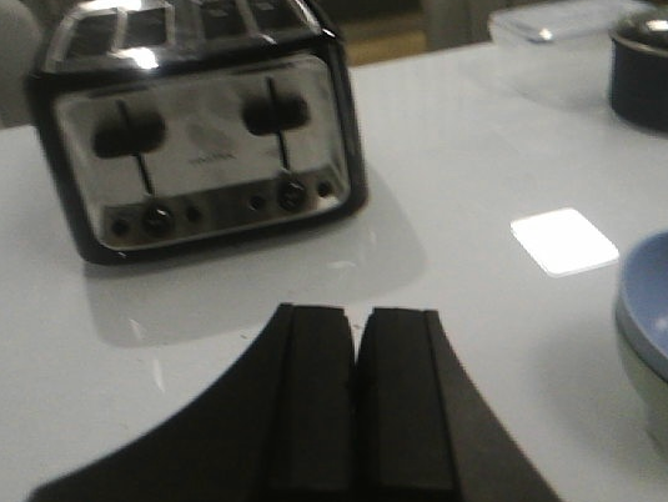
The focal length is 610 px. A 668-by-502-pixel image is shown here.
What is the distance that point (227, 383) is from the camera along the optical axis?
0.089 meters

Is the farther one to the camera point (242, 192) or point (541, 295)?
point (242, 192)

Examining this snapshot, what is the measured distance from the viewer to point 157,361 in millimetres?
456

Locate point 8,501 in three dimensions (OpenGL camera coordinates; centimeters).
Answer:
(-18.8, -14.4, -37.4)

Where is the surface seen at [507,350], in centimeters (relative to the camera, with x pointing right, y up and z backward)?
(12.1, -6.9, -42.8)

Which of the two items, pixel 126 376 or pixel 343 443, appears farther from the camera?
pixel 126 376

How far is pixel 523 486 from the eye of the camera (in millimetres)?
75

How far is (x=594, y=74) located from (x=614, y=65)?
0.141 m

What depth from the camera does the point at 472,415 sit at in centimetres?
8.7

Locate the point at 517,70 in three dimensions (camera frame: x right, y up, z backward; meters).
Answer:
(0.262, 0.257, -0.853)

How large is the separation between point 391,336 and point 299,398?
0.073 feet

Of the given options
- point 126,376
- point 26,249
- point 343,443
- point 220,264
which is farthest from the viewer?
point 26,249

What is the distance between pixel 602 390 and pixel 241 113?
332 mm

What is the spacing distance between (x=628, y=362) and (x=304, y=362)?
0.995ft

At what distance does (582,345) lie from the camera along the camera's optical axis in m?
0.425

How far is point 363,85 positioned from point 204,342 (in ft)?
1.717

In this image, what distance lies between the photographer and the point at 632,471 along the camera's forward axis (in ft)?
1.131

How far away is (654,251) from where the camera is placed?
381mm

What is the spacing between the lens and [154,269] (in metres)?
0.551

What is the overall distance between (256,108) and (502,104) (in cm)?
40.0

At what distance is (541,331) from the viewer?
0.439m

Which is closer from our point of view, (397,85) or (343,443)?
(343,443)

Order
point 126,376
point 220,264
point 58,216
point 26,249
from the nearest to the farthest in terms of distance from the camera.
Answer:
point 126,376 < point 220,264 < point 26,249 < point 58,216
